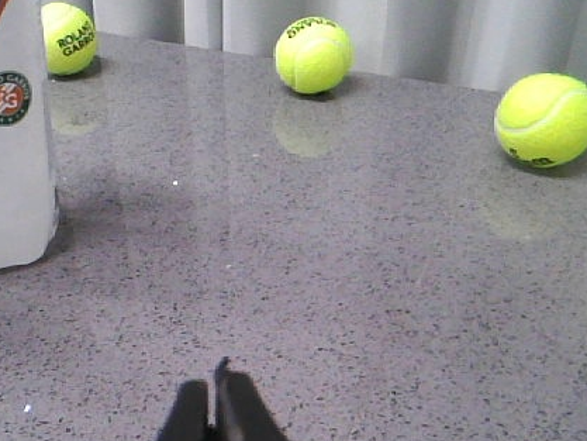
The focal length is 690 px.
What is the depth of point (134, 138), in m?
0.582
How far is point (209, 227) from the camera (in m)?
0.467
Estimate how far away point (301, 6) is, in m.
0.710
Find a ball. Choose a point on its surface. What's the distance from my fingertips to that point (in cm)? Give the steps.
Where the fingertips would meet: pixel (221, 429), depth ≈ 11.7 cm
Ball: pixel (313, 51), depth ≈ 59.8 cm
Forward = object depth - fingertip depth = 59.8 - 11.7 = 48.1 cm
Right of the fingertips ≈ 9.1 cm
Down from the fingertips ≈ -19.3 cm
Total distance = sqrt(forward^2 + right^2 + down^2) = sqrt(48.1^2 + 9.1^2 + (-19.3)^2) = 52.6 cm
